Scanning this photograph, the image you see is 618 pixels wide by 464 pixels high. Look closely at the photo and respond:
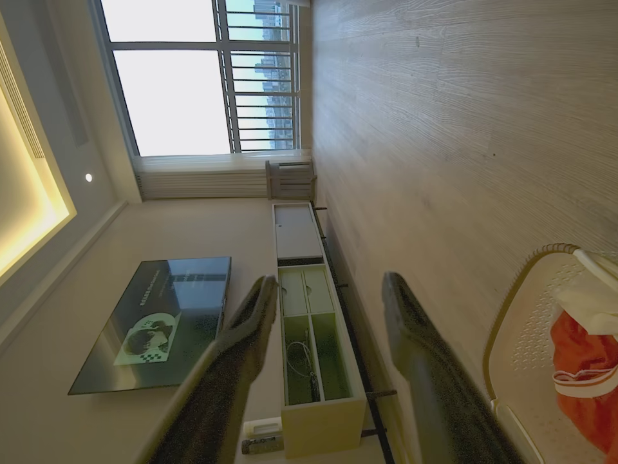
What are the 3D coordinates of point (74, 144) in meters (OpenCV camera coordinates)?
(-2.650, -0.997, 3.717)

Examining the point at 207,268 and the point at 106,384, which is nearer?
the point at 106,384

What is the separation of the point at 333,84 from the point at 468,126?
1.921 metres

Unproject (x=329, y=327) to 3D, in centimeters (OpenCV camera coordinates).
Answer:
(11.5, 53.4, 178.6)

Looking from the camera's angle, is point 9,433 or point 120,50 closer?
point 9,433

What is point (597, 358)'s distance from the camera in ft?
1.263

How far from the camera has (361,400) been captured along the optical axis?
1298mm

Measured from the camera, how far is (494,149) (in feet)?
2.196

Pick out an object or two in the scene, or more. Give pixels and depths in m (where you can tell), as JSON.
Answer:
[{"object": "basket", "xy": [515, 289], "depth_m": 0.432}, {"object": "wall screen", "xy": [160, 322], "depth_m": 2.135}, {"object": "large window", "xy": [198, 78]}, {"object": "low cabinet", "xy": [308, 322], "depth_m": 1.762}]

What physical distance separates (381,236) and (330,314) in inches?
21.64

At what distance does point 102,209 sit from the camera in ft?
13.135

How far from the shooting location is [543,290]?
1.398ft

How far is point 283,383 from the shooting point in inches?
59.95

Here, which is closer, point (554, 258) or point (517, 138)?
point (554, 258)

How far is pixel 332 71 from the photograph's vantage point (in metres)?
2.424

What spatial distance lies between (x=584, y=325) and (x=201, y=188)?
4187 millimetres

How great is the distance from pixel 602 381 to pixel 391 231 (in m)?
1.008

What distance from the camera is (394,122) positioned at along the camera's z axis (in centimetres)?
125.7
